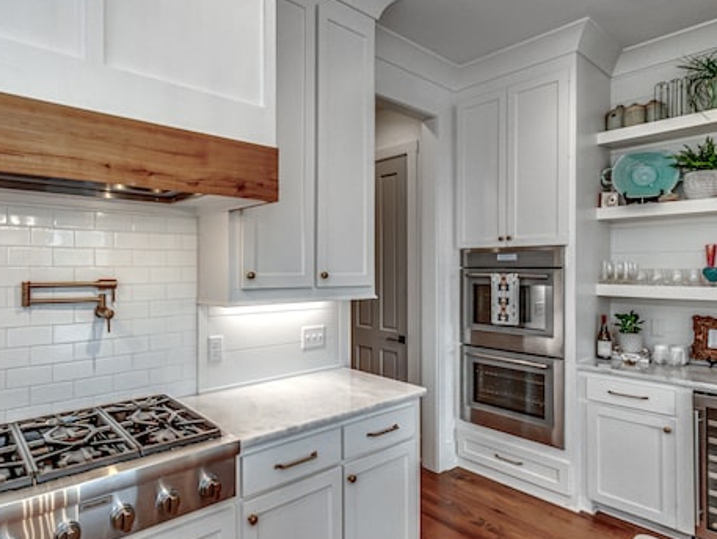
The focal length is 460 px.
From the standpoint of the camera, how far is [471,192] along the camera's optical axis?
341 centimetres

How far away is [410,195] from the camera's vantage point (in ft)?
11.7

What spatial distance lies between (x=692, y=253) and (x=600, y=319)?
65 cm

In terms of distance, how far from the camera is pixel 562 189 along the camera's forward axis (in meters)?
2.99

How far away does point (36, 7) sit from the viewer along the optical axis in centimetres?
112

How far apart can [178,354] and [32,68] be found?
1.21 m

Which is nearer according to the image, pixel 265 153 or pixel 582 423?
pixel 265 153

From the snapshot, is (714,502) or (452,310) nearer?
(714,502)

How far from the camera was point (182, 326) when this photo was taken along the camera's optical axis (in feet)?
6.37

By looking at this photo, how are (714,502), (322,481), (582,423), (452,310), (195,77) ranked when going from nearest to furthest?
(195,77) → (322,481) → (714,502) → (582,423) → (452,310)

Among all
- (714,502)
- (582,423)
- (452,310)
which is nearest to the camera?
(714,502)

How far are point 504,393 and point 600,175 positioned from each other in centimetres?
157

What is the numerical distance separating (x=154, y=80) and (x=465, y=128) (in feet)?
8.37

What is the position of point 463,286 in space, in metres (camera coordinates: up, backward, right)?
(-0.13, -3.44, 0.74)

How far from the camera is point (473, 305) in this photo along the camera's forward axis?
11.1 ft

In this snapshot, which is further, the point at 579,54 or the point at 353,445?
the point at 579,54

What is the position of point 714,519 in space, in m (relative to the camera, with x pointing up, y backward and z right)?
(-1.26, -2.50, 1.78)

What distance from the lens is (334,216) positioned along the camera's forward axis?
2.15 metres

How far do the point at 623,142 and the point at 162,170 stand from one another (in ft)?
9.75

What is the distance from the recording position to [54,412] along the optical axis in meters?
1.56

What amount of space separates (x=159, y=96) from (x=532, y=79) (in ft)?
8.38

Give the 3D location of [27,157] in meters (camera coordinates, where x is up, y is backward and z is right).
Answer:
(0.28, -1.08, -0.84)

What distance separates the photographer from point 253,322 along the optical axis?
2159 millimetres
